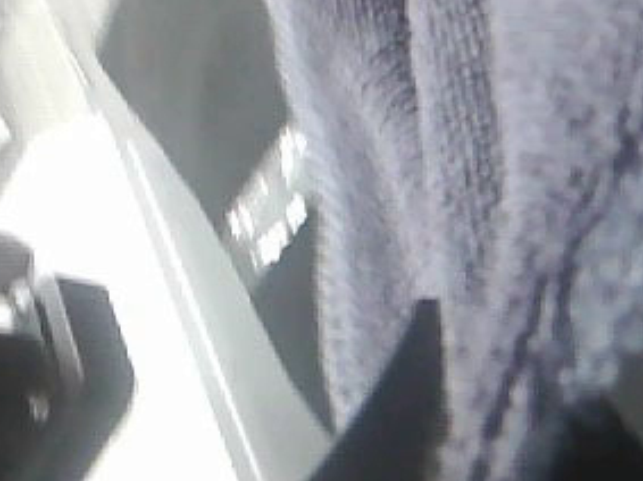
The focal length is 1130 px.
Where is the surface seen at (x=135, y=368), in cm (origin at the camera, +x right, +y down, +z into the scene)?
(-8.6, 5.9, 56.8)

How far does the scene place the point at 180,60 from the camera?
62.6 centimetres

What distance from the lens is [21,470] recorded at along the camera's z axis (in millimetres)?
563

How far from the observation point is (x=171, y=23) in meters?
0.653

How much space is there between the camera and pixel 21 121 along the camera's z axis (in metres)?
3.767

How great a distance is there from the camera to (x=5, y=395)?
0.567 meters

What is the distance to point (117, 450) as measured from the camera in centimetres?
56.0

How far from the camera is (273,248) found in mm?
491

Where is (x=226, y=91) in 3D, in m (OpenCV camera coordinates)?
(-0.048, -0.074, 0.572)

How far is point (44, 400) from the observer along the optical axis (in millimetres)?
569

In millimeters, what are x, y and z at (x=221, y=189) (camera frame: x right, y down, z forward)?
(-46, -24, 543)

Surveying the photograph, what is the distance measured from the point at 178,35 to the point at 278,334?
0.778 ft

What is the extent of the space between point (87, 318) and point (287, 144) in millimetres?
151

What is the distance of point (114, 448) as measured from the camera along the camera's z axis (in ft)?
1.842
